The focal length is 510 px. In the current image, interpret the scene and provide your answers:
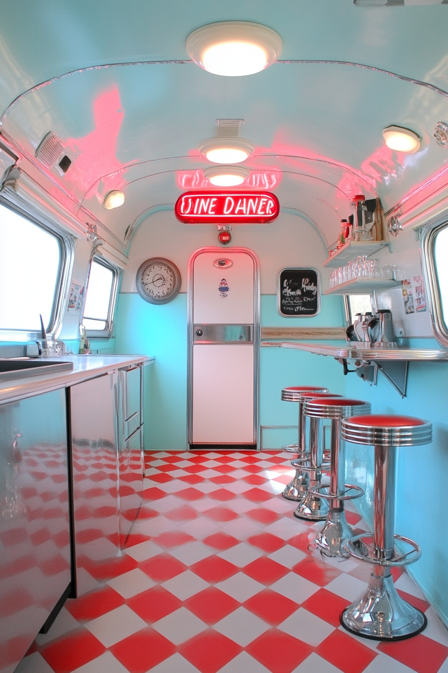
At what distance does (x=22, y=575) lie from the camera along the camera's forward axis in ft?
5.39

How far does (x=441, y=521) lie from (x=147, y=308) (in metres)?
4.09

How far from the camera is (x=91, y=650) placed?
2104 millimetres

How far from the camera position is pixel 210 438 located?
232 inches

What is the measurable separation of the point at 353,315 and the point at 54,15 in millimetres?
4246

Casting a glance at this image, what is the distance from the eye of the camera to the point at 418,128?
106 inches

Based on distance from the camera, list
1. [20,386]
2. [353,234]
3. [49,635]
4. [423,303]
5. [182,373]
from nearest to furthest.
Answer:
1. [20,386]
2. [49,635]
3. [423,303]
4. [353,234]
5. [182,373]

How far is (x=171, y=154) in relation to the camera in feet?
13.5

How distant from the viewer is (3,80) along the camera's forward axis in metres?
2.36

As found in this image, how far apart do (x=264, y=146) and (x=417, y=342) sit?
192 cm

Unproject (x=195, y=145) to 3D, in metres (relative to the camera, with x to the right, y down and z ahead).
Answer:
(-0.22, -1.49, 3.94)

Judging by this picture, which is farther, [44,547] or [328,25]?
[328,25]

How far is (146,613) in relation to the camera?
94.4 inches

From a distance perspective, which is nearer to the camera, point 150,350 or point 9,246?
point 9,246

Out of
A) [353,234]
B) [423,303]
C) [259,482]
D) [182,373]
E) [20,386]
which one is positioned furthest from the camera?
[182,373]

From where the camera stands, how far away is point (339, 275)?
3896 millimetres

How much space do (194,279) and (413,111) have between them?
353 cm

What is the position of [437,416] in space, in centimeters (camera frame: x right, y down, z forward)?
(111, 42, 264)

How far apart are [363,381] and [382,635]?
216cm

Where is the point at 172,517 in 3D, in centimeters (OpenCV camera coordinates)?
(-37, 132, 369)

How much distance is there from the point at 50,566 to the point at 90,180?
281cm

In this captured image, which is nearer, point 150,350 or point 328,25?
point 328,25

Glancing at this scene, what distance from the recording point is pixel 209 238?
5859 millimetres
